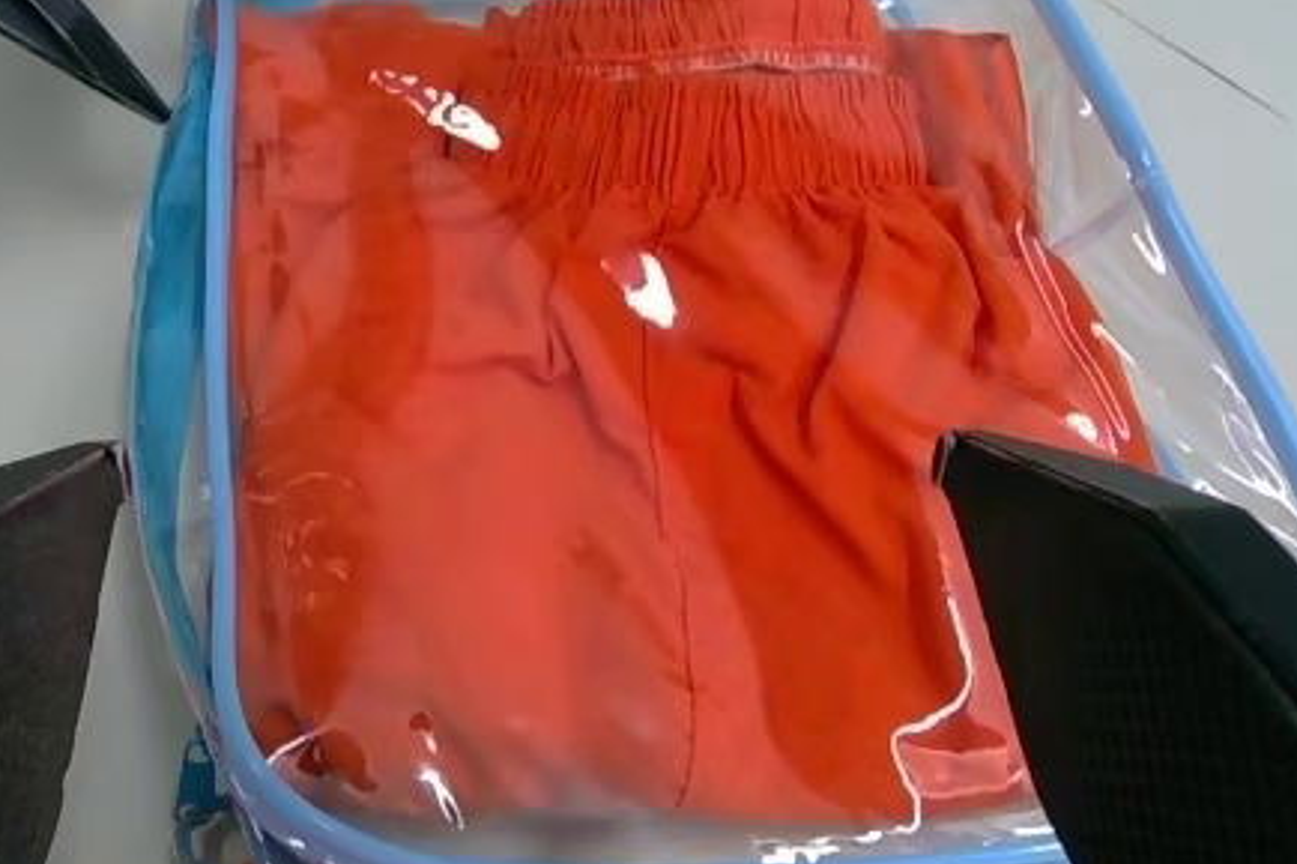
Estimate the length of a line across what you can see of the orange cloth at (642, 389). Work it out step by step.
Real span ≈ 16.0 cm
Endpoints: (242, 396), (1123, 382)
Span in pixels = √((1123 - 242)² + (396 - 382)²) = 881 px
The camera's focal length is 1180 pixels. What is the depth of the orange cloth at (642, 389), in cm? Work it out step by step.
Depth = focal length · real span / span in pixels = 1180 · 16.0 / 881 = 21.4 cm
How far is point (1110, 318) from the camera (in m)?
0.25
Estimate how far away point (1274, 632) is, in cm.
6.3
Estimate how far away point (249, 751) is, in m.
0.16
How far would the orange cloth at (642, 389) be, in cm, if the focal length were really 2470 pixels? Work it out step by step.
Depth = focal length · real span / span in pixels = 2470 · 16.0 / 881 = 44.9 cm
